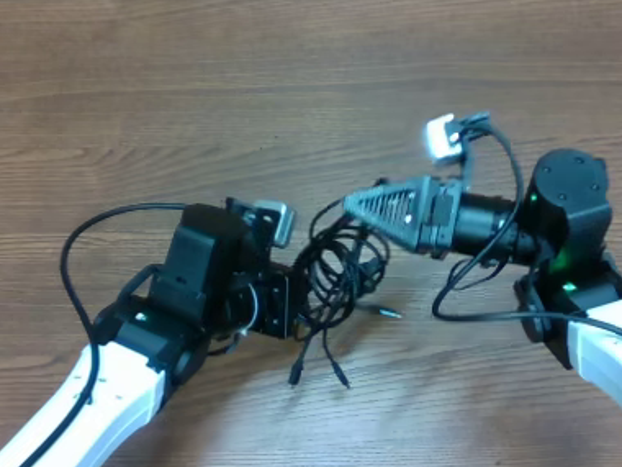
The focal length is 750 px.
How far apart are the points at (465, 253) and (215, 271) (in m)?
0.23
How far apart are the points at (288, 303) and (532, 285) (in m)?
0.22
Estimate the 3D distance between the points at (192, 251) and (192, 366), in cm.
9.3
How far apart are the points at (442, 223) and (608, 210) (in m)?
0.13
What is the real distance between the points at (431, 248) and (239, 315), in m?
0.19
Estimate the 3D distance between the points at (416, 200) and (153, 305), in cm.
25.2
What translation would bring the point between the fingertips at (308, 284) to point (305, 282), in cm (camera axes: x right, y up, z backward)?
-0.4, 0.3, 1.8
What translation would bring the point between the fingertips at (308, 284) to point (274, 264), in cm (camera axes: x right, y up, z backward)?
-3.5, 2.3, 7.3
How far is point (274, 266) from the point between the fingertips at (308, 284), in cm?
9.1
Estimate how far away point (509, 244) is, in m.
0.66
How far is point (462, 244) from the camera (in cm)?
66.5
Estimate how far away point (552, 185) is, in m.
0.58
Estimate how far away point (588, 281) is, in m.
0.62
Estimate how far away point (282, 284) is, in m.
0.71
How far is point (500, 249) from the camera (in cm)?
65.8
